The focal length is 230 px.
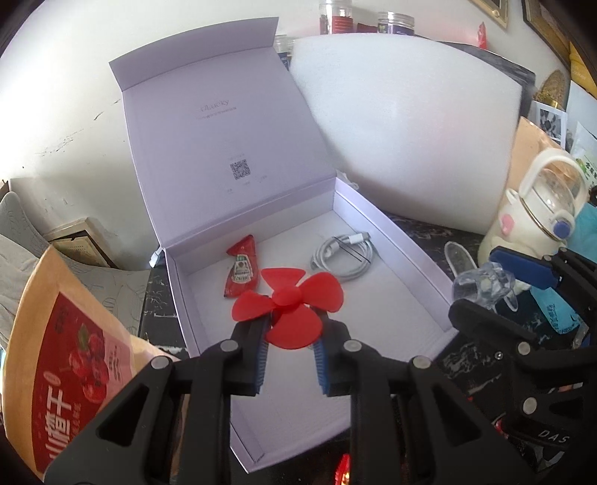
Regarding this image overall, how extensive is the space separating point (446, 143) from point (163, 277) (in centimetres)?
39.2

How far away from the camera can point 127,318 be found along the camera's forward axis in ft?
1.651

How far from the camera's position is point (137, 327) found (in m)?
0.490

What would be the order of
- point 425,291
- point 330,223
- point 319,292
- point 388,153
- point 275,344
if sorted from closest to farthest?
point 275,344
point 319,292
point 425,291
point 388,153
point 330,223

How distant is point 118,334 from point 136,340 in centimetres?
2.4

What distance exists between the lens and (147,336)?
0.209 meters

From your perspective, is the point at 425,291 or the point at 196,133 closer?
the point at 425,291

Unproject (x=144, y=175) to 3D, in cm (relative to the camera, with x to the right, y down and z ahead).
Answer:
(-16.0, -7.0, 20.6)

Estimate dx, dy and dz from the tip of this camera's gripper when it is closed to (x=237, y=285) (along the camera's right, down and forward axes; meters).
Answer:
(-0.058, 0.015, 0.109)

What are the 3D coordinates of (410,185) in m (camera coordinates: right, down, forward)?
(0.157, -0.071, 0.266)

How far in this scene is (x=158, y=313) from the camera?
22.8 cm

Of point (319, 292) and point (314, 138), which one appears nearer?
point (319, 292)

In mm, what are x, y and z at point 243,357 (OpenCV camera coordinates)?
(-17, 43, 75)

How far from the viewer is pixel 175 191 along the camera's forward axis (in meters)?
0.217

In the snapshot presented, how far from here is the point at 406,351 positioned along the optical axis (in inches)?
7.22

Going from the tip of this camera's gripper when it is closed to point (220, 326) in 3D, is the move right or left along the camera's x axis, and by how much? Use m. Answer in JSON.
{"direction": "left", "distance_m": 0.072}

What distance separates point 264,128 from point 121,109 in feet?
1.245

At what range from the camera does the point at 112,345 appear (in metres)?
0.093

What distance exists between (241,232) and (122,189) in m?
0.471

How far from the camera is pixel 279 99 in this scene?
24.8 cm

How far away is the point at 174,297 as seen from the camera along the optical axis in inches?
7.07

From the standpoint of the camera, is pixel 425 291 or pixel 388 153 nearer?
pixel 425 291

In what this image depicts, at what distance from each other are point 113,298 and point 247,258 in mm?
598

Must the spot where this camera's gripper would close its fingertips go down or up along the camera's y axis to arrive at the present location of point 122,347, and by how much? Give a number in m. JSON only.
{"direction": "down", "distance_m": 0.033}

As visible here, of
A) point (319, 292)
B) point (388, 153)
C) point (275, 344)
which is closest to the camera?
point (275, 344)

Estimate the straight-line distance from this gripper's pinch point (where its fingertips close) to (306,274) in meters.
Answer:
0.120

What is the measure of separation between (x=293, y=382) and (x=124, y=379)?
0.142 metres
